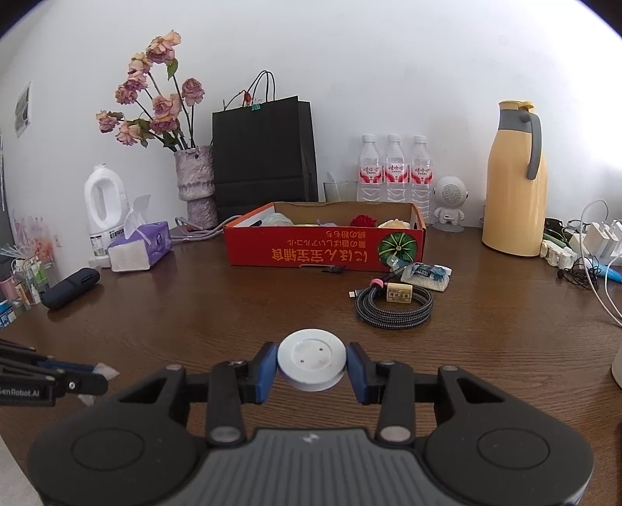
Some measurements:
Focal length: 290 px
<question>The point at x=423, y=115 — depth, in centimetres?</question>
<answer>60.2 centimetres.</answer>
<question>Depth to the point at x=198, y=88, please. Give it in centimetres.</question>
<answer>55.3 centimetres.</answer>
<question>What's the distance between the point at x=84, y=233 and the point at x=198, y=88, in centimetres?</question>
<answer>103.4 centimetres.</answer>
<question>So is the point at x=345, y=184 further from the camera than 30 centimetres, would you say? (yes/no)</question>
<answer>Yes.</answer>
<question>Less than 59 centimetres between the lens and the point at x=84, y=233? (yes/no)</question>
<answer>No.</answer>
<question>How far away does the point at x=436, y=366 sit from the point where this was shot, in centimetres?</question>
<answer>24.1 centimetres.</answer>
